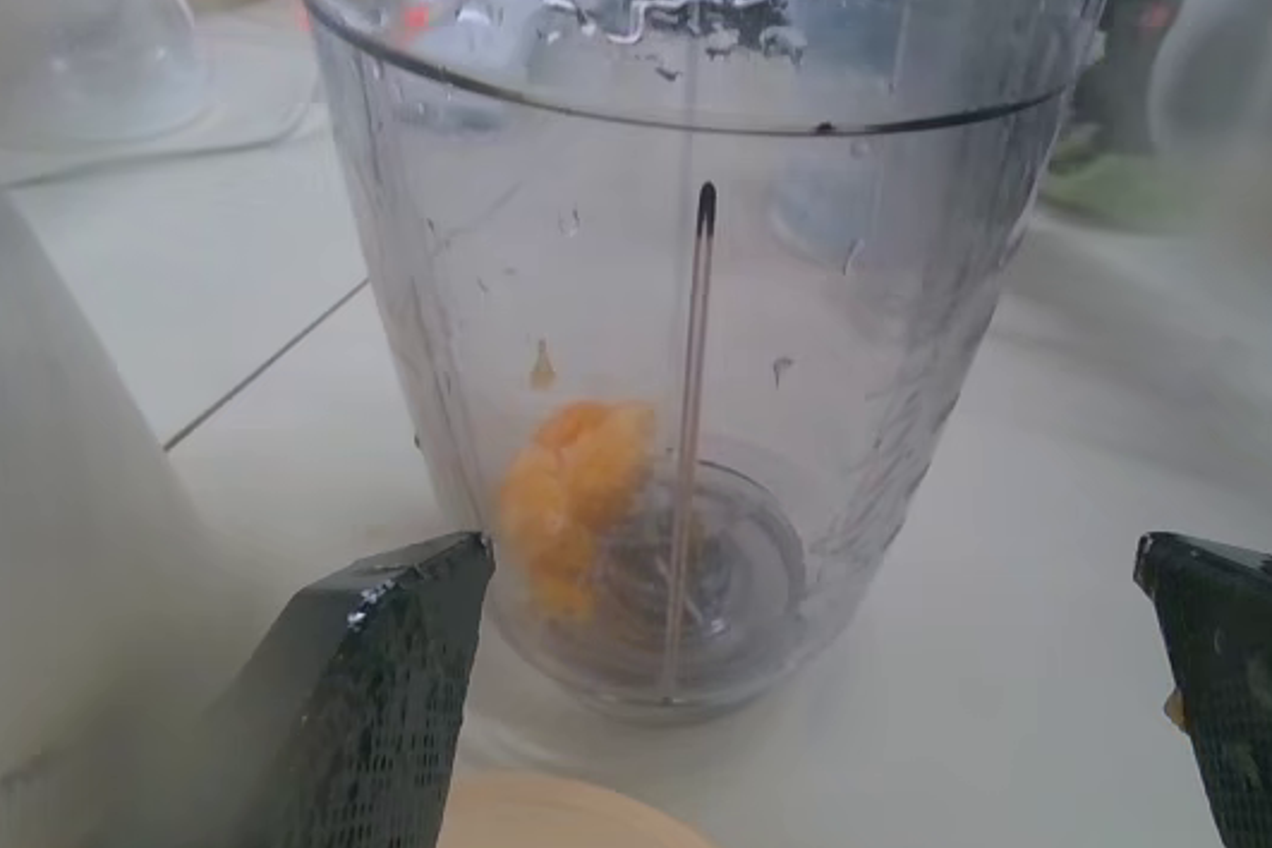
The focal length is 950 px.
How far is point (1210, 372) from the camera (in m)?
0.380
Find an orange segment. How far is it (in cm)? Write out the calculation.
Location: (573, 487)
Endpoints: (507, 476), (622, 523)
Span in the image = sqrt((622 - 507)^2 + (523 - 476)^2) = 124 px
True span: about 2.3 cm
Distance = focal length * true span / span in the image = 950 * 2.3 / 124 = 17.6 cm
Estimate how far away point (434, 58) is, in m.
0.112
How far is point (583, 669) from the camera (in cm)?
21.3
